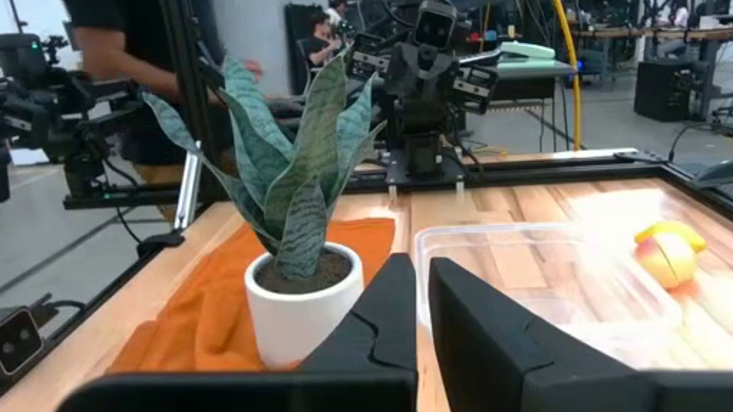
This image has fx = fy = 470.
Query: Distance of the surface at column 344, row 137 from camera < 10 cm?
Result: nope
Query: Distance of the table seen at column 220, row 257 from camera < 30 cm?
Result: nope
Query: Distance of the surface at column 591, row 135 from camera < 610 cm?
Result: yep
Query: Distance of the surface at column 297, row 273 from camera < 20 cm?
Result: nope
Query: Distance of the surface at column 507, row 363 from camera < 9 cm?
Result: yep
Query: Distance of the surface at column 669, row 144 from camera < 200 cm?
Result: nope
